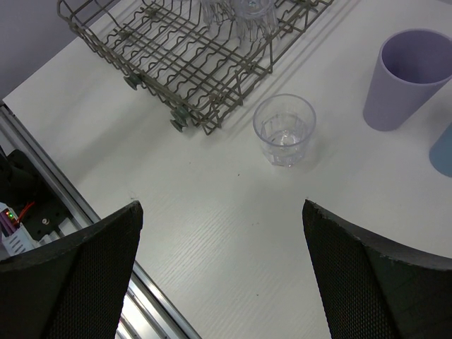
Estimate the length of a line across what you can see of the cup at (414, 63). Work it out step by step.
Actual span ≈ 13.0 cm
Opposite edges: (398, 126), (424, 29)
Span in the image = √((424 − 398)² + (126 − 29)²) = 100 px
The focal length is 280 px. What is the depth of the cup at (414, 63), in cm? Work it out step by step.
Depth = focal length × actual span ÷ span in the image = 280 × 13.0 ÷ 100 = 36.4 cm
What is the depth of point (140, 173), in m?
0.477
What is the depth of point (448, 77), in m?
0.302
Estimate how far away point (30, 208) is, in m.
0.474
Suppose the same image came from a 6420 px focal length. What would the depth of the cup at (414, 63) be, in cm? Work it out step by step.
Depth = focal length × actual span ÷ span in the image = 6420 × 13.0 ÷ 100 = 834.6 cm
